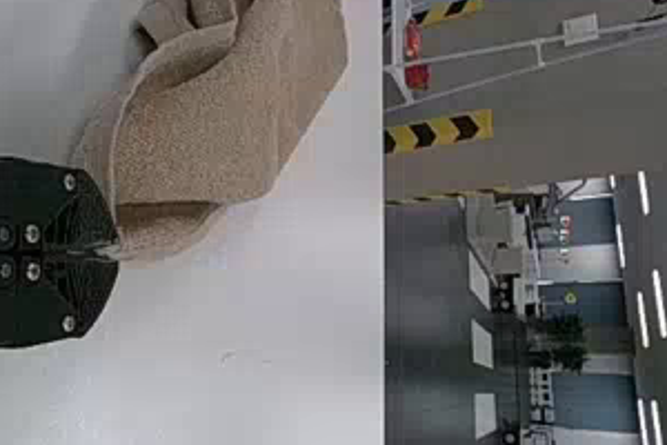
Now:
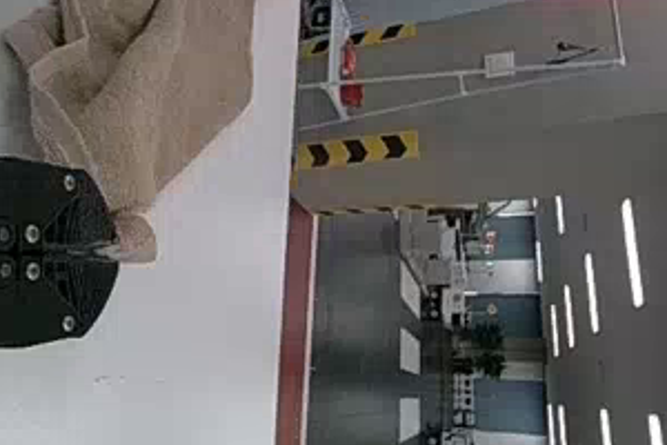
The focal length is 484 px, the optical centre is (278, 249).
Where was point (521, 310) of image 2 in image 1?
[602, 299]
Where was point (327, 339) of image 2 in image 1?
[397, 332]
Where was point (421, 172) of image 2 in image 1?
[495, 153]
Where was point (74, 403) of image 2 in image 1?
[205, 379]
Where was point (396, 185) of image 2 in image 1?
[469, 169]
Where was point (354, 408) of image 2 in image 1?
[428, 403]
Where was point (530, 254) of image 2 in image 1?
[610, 239]
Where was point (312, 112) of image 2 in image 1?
hidden
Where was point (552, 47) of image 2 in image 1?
[647, 2]
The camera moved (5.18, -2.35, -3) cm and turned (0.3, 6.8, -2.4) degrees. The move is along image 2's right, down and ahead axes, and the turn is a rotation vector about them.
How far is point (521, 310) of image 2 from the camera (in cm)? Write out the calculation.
In image 1: (602, 299)
Lens distortion: small
Without the rotation = (602, 299) rotated by (-0.3, -6.8, 2.4) degrees = (523, 310)
Disparity in x = 523 − 521 = 2 px, too small to triangulate
Depth by eye ≈ 1215.9 cm
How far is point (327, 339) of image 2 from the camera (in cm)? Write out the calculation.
In image 1: (397, 332)
Lens distortion: small
Without the rotation = (397, 332) rotated by (-0.3, -6.8, 2.4) degrees = (334, 336)
Disparity in x = 334 − 327 = 7 px, too small to triangulate
Depth by eye ≈ 352.5 cm
